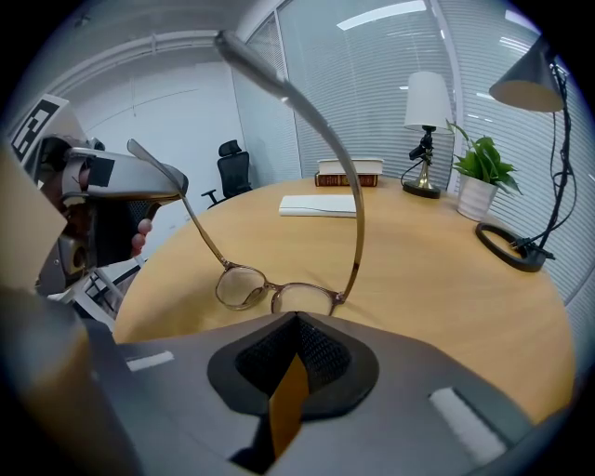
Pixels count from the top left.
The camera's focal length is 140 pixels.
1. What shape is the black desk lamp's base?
A round ring
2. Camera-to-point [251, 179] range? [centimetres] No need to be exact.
Approx. 210 centimetres.
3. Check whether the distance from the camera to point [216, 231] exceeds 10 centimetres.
Yes.
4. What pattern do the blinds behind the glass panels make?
The blinds form a pattern of thin horizontal lines.
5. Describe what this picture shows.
A wide-angle view from a gripper shows eyeglasses above a round wooden table that holds two lamps, a potted plant, books and a white object, with an office chair in the background.
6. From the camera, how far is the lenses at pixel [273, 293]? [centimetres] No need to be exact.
Approx. 14 centimetres.
